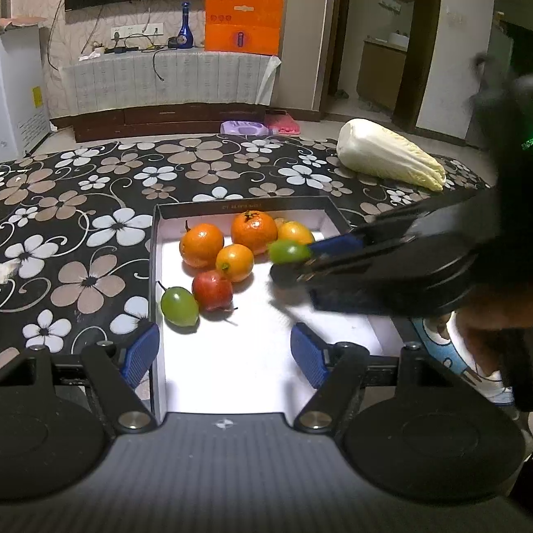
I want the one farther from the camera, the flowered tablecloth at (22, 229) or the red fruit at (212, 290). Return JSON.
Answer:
{"answer": "flowered tablecloth"}
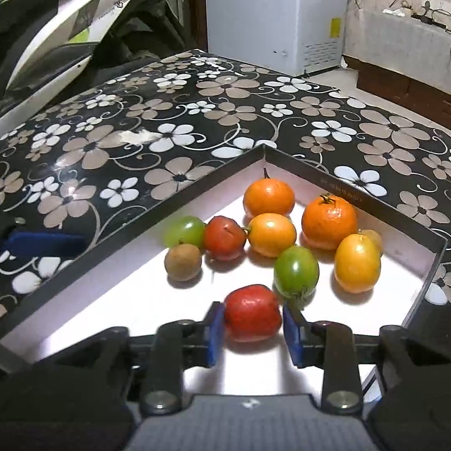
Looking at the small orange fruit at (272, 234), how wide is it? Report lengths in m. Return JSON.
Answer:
{"answer_m": 0.034}
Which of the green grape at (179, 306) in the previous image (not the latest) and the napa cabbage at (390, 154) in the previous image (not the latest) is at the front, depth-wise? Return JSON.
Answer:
{"answer": "green grape"}
